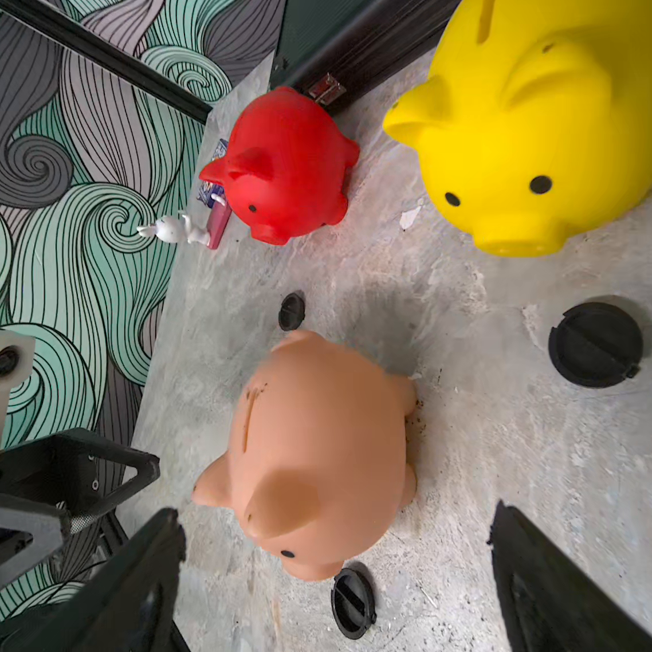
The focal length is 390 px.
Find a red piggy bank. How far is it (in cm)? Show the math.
Pixel: (288, 158)
Endpoints: (238, 216), (335, 123)
Size in pixels = sqrt((335 - 238)^2 + (216 - 123)^2) = 134 px
Real size: about 10.9 cm
Distance = focal length * real size / size in pixels = 390 * 10.9 / 134 = 31.7 cm
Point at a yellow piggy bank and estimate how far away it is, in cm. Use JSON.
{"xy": [536, 122], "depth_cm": 13.3}
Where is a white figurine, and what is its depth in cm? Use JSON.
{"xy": [169, 230], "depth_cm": 52.9}
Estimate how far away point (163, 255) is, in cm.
77.9
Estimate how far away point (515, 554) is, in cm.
7.9
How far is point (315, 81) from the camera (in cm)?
35.9
